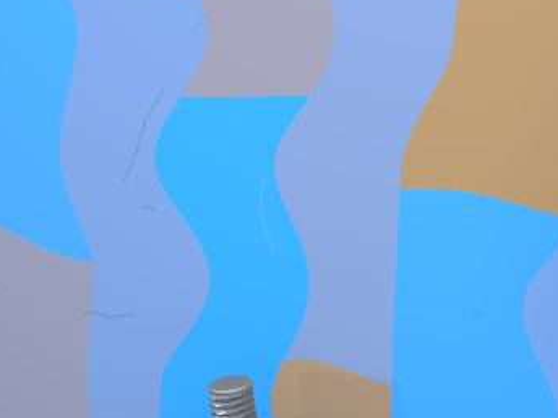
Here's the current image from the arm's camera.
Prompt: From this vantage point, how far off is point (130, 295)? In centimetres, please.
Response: Its depth is about 22.7 centimetres.

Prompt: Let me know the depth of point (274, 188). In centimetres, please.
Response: Depth: 21.4 centimetres.

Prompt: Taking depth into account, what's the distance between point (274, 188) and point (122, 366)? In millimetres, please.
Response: Around 80 millimetres.

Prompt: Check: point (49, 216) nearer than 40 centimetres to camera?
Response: yep

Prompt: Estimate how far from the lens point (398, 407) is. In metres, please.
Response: That's 0.216 metres.

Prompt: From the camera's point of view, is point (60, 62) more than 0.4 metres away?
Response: nope

